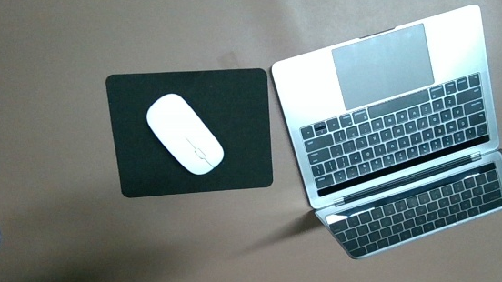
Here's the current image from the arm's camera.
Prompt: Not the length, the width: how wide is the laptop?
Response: It's about 12 in across.

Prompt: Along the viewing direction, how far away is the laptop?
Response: The camera is 19 in from the laptop.

